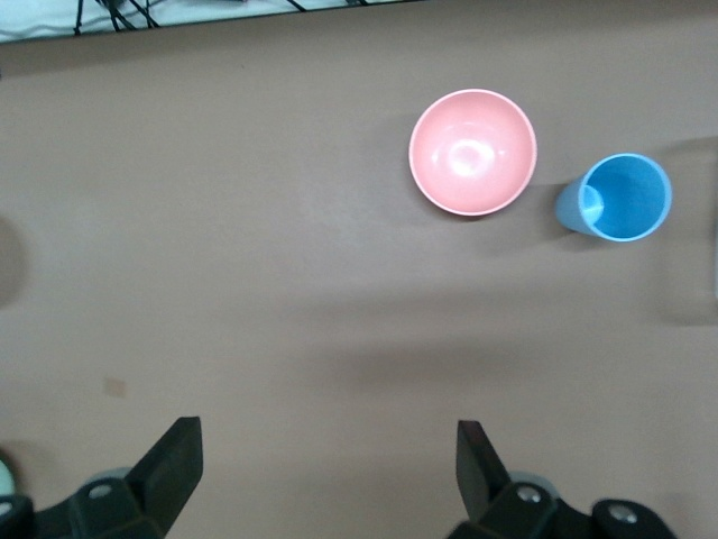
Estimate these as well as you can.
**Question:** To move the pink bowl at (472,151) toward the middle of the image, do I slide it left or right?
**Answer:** left

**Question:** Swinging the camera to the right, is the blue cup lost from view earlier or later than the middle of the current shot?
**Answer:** later

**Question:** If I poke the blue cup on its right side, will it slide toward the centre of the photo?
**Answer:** yes

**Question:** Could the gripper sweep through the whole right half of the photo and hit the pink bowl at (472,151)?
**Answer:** yes

